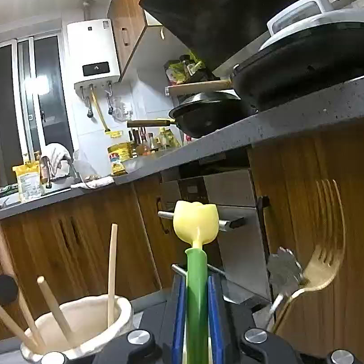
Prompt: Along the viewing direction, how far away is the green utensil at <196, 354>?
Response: I'd say 0.3ft.

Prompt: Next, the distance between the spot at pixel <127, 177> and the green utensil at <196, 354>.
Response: roughly 4.5ft

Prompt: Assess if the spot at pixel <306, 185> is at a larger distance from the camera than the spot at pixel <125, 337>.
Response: yes

